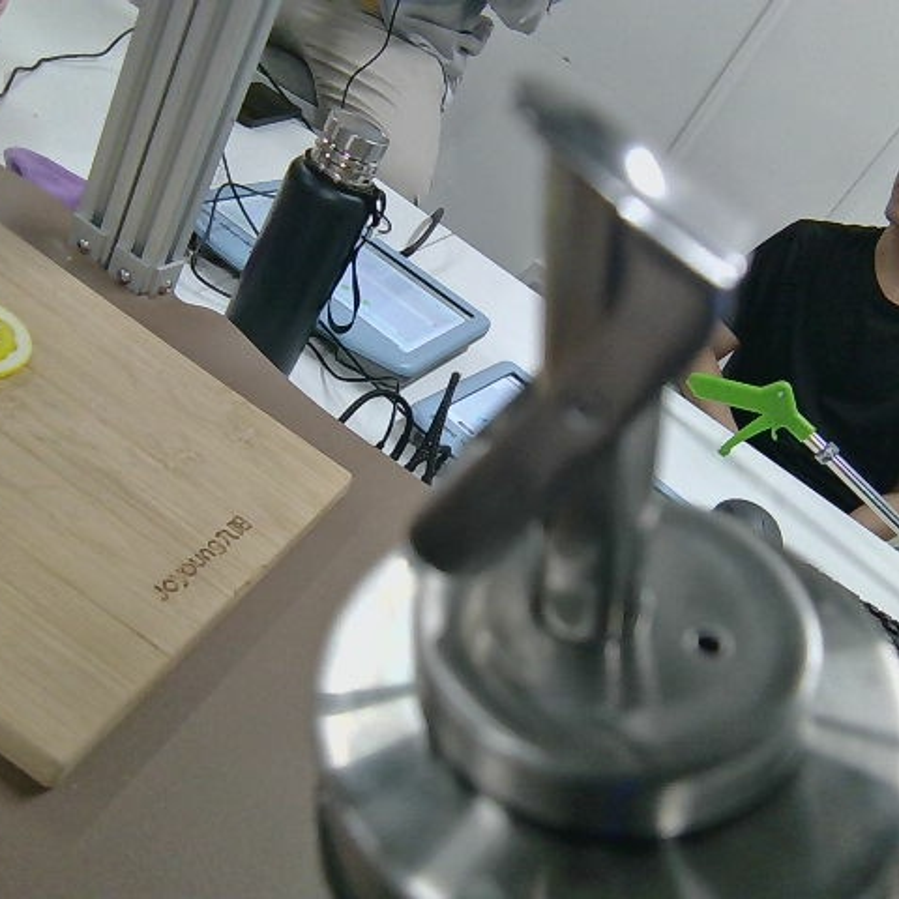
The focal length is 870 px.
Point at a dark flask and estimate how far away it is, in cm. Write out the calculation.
Pixel: (328, 197)
Endpoints: (269, 215), (348, 257)
Span in pixels = √((348 − 269)² + (257 − 215)²) = 89 px
Actual span ≈ 6.7 cm
Depth = focal length × actual span / span in pixels = 870 × 6.7 / 89 = 65.5 cm
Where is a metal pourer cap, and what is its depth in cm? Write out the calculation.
Pixel: (351, 145)
Endpoints: (333, 181), (365, 117)
Span in pixels = √((365 − 333)² + (181 − 117)²) = 72 px
Actual span ≈ 5.4 cm
Depth = focal length × actual span / span in pixels = 870 × 5.4 / 72 = 65.2 cm
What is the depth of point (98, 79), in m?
1.01
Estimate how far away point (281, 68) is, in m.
1.49
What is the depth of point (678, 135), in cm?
223.3
